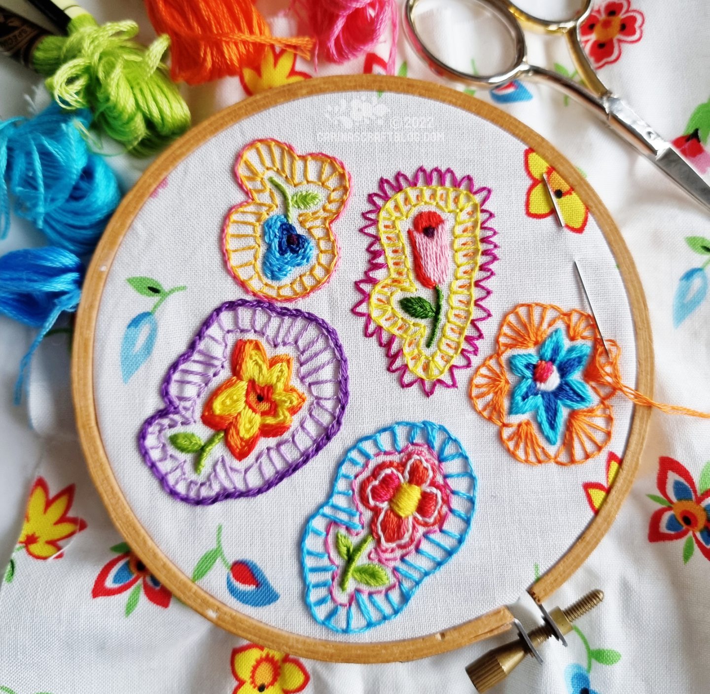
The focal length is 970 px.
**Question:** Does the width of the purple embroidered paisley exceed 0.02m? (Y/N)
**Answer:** Y.

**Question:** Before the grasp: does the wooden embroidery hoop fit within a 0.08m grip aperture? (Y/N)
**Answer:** N.

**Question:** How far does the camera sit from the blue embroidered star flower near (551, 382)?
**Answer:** 0.215m.

